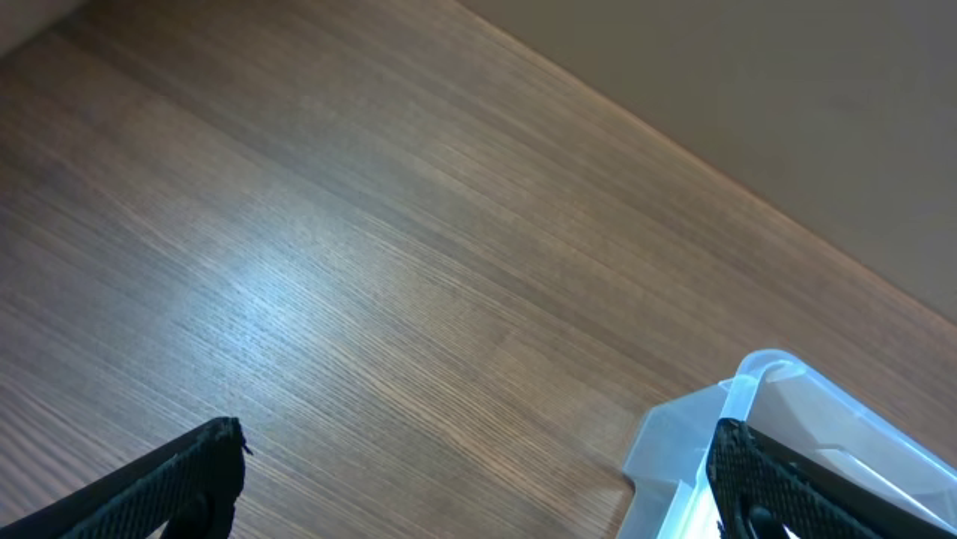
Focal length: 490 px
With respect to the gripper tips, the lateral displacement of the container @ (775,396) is 189 mm right.
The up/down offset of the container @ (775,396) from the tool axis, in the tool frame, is 135 mm down.
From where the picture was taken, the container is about 308 mm away.
